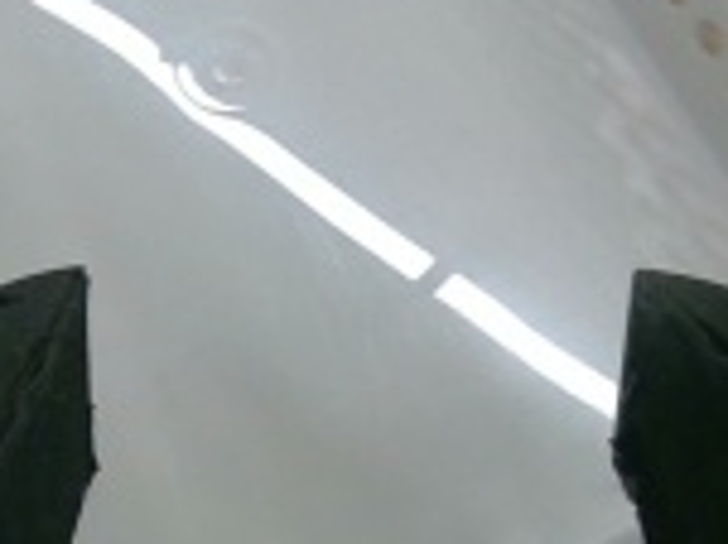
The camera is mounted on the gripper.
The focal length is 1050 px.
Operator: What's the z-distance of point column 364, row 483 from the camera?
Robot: 21.3 cm
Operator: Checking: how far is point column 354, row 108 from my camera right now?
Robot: 24.8 cm
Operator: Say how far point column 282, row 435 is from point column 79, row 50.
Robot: 10.5 cm
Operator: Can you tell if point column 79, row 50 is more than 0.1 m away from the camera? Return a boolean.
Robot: True
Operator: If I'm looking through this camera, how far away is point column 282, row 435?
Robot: 21.5 cm
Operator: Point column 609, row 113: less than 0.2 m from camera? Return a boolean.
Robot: False
